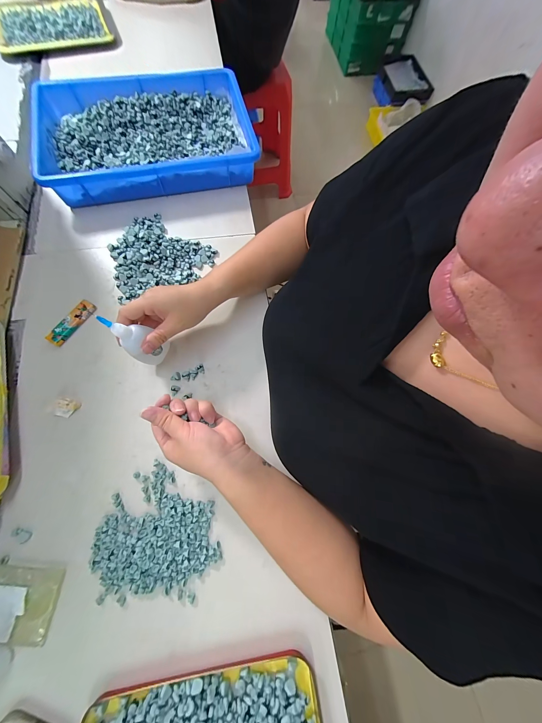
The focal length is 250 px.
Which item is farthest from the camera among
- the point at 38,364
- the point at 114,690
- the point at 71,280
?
the point at 71,280

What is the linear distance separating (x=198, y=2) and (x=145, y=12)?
0.520ft

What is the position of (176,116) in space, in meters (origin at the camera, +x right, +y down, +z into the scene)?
(-0.193, -0.500, 0.501)

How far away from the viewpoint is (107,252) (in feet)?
1.38

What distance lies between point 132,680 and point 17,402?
36.3 centimetres

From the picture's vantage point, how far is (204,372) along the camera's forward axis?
0.37m

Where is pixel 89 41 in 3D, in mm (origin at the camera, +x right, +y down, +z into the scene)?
(-430, -756, 580)

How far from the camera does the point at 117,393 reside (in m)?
0.36

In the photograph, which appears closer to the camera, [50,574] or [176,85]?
[50,574]

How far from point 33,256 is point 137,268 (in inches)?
7.01

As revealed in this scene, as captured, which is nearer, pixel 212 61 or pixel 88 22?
pixel 88 22

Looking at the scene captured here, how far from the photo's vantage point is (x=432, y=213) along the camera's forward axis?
164mm

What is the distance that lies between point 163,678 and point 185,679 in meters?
0.03

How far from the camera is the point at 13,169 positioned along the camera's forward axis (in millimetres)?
408

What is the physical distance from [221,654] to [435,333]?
40.8 cm

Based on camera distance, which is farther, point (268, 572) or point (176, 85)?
point (176, 85)

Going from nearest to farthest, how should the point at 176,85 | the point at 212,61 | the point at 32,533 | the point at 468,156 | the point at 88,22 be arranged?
the point at 468,156
the point at 32,533
the point at 176,85
the point at 88,22
the point at 212,61

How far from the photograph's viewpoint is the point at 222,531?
31.3cm

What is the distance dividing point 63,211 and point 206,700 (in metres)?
0.72

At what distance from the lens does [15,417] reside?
0.34 metres

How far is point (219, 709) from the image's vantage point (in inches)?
10.03

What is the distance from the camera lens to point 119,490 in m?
0.32

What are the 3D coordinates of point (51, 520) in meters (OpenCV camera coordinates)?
(-0.274, 0.198, 0.307)
